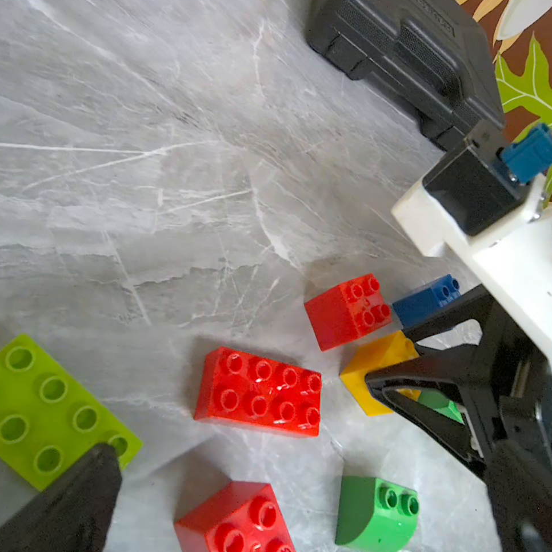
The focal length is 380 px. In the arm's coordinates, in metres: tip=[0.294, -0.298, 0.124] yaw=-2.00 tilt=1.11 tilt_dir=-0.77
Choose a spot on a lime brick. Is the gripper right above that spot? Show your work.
Lime brick: pixel (20, 403)
Spot straight below the gripper: (164, 479)
Gap right in the image ≈ -0.062 m
Gap up in the image ≈ 0.021 m
Image right, in the arm's axes = (cos(yaw), sin(yaw)) = (cos(-2.00), sin(-2.00)) = (-0.416, -0.909)
Image up, in the arm's axes = (-sin(yaw), cos(yaw)) = (0.909, -0.416)
Move = gap right × image right + gap up × image up = -0.062 × (-0.416, -0.909) + 0.021 × (0.909, -0.416) = (0.045, 0.048) m
Target = tip + move = (0.294, -0.298) + (0.045, 0.048) = (0.339, -0.250) m
Length of the move = √(0.045² + 0.048²) = 0.066 m
Lined up (within 0.02 m)? 0.066 ≥ 0.02, so no
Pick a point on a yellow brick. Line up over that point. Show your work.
Yellow brick: pixel (390, 351)
Spot straight below the gripper: (164, 479)
Gap right in the image ≈ 0.114 m
Gap up in the image ≈ 0.063 m
Image right, in the arm's axes = (cos(yaw), sin(yaw)) = (cos(-2.00), sin(-2.00)) = (-0.416, -0.909)
Image up, in the arm's axes = (-sin(yaw), cos(yaw)) = (0.909, -0.416)
Move = gap right × image right + gap up × image up = 0.114 × (-0.416, -0.909) + 0.063 × (0.909, -0.416) = (0.010, -0.130) m
Target = tip + move = (0.294, -0.298) + (0.010, -0.130) = (0.304, -0.428) m
Length of the move = √(0.010² + (-0.130)²) = 0.130 m
Already lined up (within 0.02 m)? 0.130 ≥ 0.02, so no
